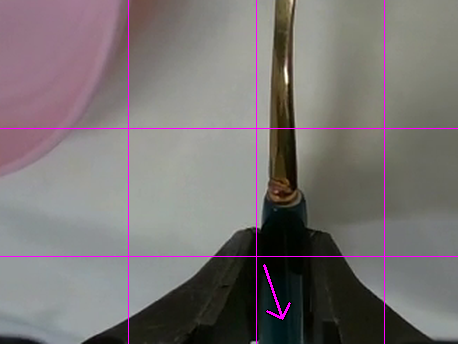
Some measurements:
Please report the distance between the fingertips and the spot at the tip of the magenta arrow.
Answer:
2 cm in a straight line.
